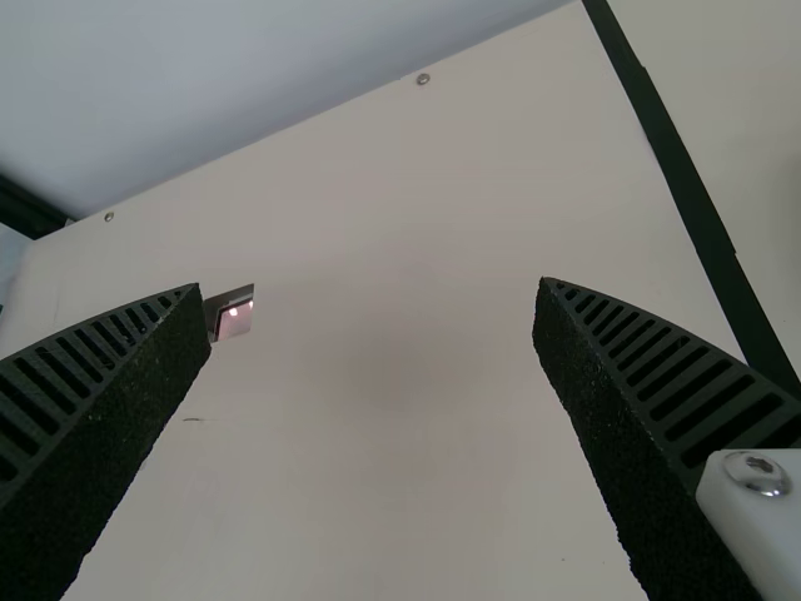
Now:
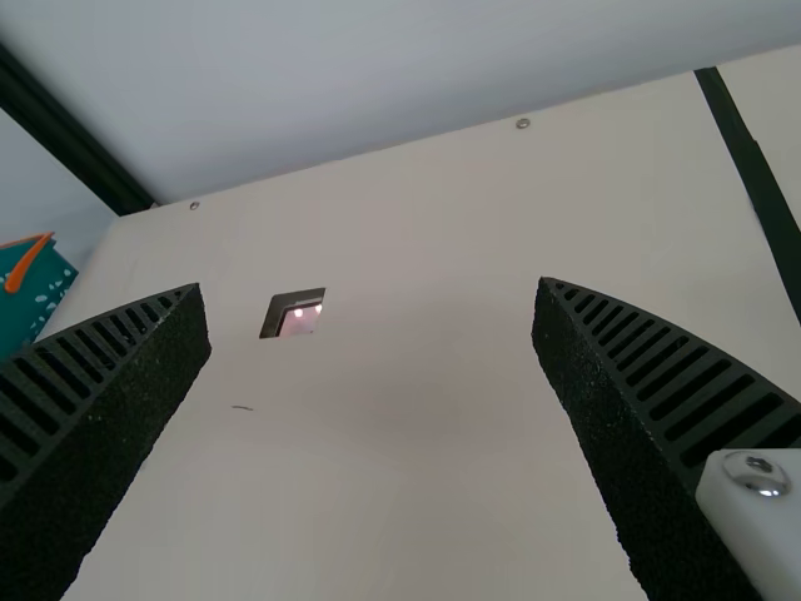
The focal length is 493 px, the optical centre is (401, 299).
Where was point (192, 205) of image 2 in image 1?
[106, 217]
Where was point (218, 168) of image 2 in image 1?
[126, 172]
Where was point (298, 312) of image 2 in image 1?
[233, 311]
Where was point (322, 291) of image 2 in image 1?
[251, 287]
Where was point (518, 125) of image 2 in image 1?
[419, 82]
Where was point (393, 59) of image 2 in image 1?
[281, 31]
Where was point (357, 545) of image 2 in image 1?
[324, 528]
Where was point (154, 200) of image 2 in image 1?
[67, 217]
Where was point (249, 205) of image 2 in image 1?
[165, 208]
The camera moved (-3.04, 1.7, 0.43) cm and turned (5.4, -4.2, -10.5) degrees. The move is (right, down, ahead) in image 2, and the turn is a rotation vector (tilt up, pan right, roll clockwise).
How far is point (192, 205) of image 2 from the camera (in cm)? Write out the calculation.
Match in image 1: (106, 217)
Lens distortion: small
With the camera's turn undone = (106, 217) rotated by (-5.4, 4.2, 10.5) degrees = (171, 220)
Parallax in x = 171 - 192 = -21 px
Pixels from centre = 171 - 401 = -230 px
Depth = (focal length * move right - pixels from centre * move ahead) / parallax = (493 * (-3.04) - (-230) * 0.43) / (-21) = (-1498.72 - (-98.9)) / (-21) = -1399.82 / (-21) = 66.7 cm
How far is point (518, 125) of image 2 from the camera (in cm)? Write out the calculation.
Match in image 1: (419, 82)
Lens distortion: small
With the camera's turn undone = (419, 82) rotated by (-5.4, 4.2, 10.5) degrees = (488, 144)
Parallax in x = 488 - 518 = -30 px
Pixels from centre = 488 - 401 = 87 px
Depth = (focal length * move right - pixels from centre * move ahead) / parallax = (493 * (-3.04) - 87 * 0.43) / (-30) = (-1498.72 - 37.41) / (-30) = -1536.13 / (-30) = 51.2 cm
